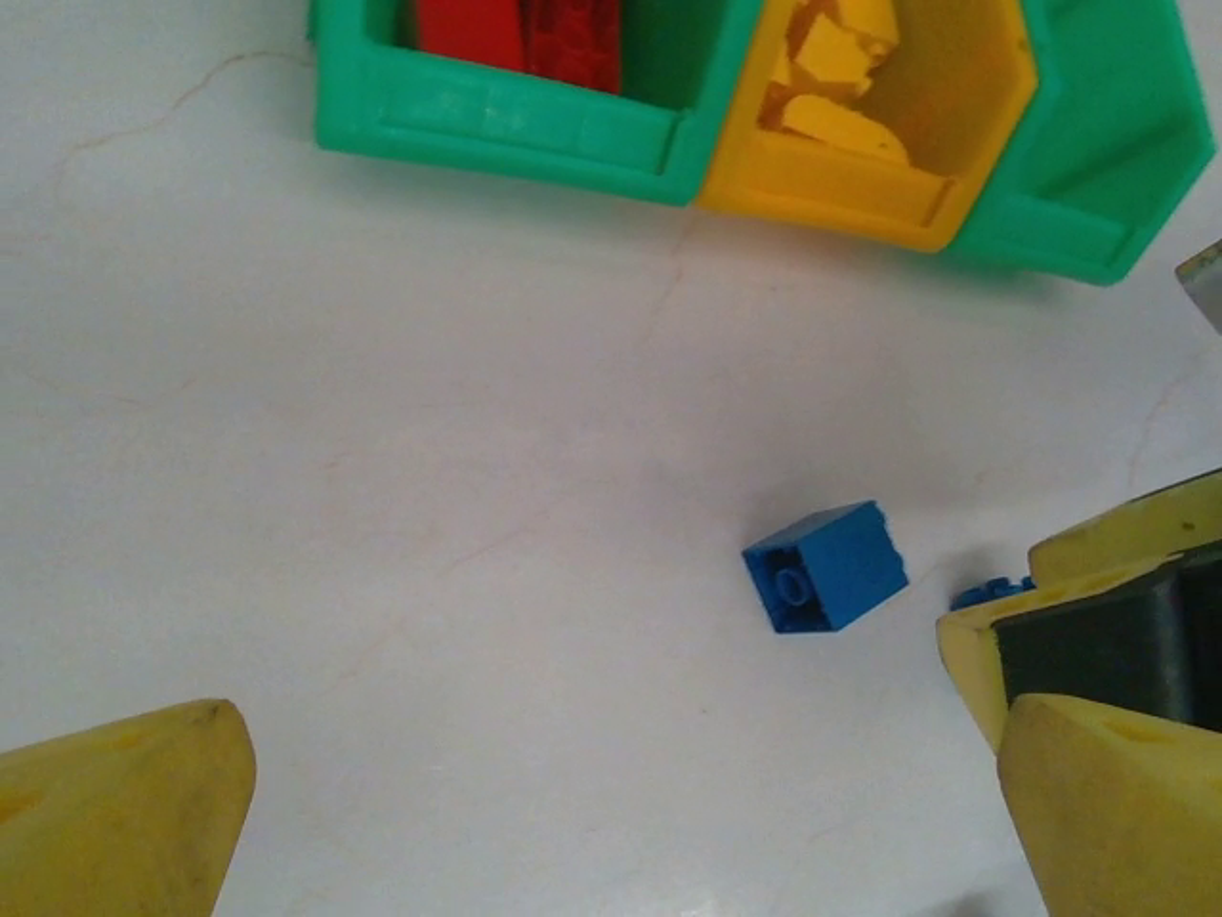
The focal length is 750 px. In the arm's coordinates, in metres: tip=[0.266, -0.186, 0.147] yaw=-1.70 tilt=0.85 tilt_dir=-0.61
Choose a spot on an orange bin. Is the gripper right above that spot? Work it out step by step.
Orange bin: at (951, 90)
Spot straight below the gripper: (406, 703)
Offset right in the picture ≈ 0.183 m
Offset up in the picture ≈ 0.224 m
Picture right, in the arm's axes = (cos(yaw), sin(yaw)) = (cos(-1.70), sin(-1.70)) = (-0.129, -0.992)
Picture up, in the arm's axes = (-sin(yaw), cos(yaw)) = (0.992, -0.129)
Move = offset right × picture right + offset up × picture up = 0.183 × (-0.129, -0.992) + 0.224 × (0.992, -0.129) = (0.199, -0.210) m
Target = tip + move = (0.266, -0.186) + (0.199, -0.210) = (0.465, -0.396) m
Length of the move = √(0.199² + (-0.210)²) = 0.289 m
Lined up (within 0.02 m)? 0.289 ≥ 0.02, so no
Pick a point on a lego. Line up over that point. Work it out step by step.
Lego: at (829, 568)
Spot straight below the gripper: (406, 703)
Offset right in the picture ≈ 0.124 m
Offset up in the picture ≈ 0.038 m
Picture right, in the arm's axes = (cos(yaw), sin(yaw)) = (cos(-1.70), sin(-1.70)) = (-0.129, -0.992)
Picture up, in the arm's axes = (-sin(yaw), cos(yaw)) = (0.992, -0.129)
Move = offset right × picture right + offset up × picture up = 0.124 × (-0.129, -0.992) + 0.038 × (0.992, -0.129) = (0.022, -0.128) m
Target = tip + move = (0.266, -0.186) + (0.022, -0.128) = (0.288, -0.314) m
Length of the move = √(0.022² + (-0.128)²) = 0.130 m
Lined up before moving (within 0.02 m)? 0.130 ≥ 0.02, so no
